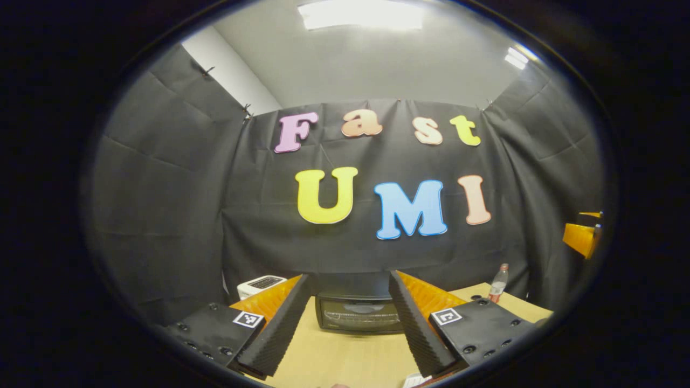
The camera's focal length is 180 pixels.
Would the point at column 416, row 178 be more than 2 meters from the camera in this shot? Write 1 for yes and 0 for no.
0

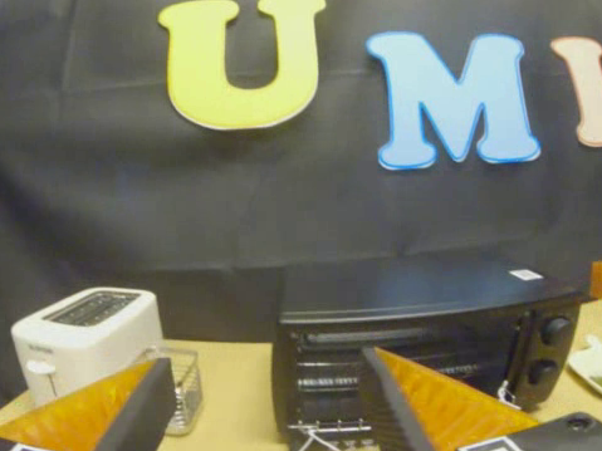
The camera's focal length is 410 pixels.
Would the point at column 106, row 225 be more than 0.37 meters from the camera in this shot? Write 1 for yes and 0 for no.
1

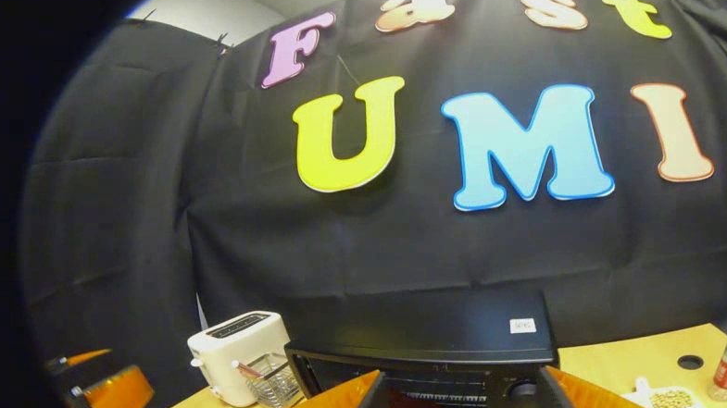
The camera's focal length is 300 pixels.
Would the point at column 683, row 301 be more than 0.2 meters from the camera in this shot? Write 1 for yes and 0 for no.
1

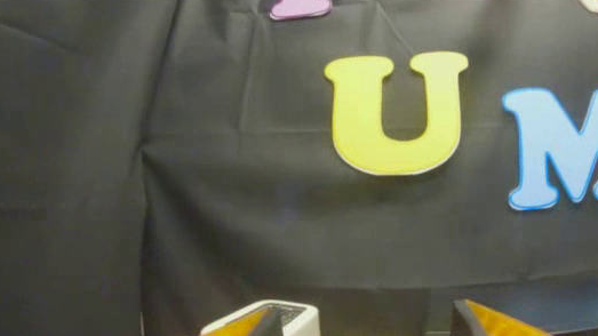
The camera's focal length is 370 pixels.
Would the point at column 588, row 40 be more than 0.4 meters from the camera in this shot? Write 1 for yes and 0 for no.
1

